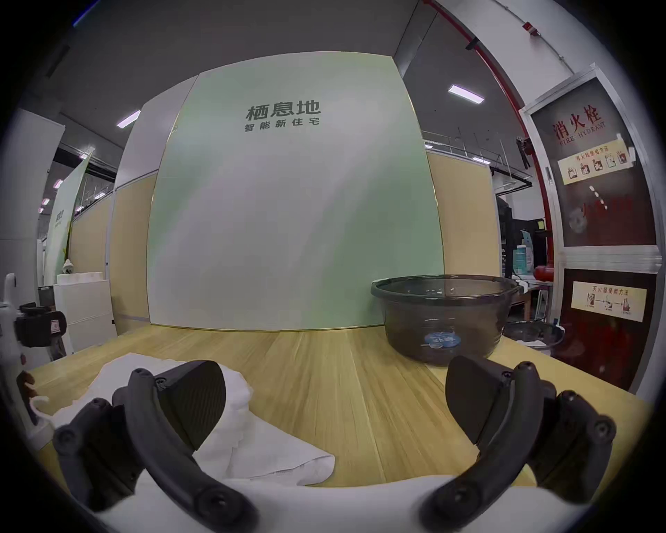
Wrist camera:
The spot at [218, 372] is how far from the camera?
Approx. 3 in
The spot at [263, 234] is how far from the camera?
Approx. 23 in
The spot at [281, 130] is how far from the camera?
Approx. 24 in
The spot at [314, 211] is how far from the camera?
Approx. 24 in
The spot at [425, 213] is how far from the camera?
Approx. 25 in
The spot at [261, 315] is how far from the camera?
Approx. 23 in
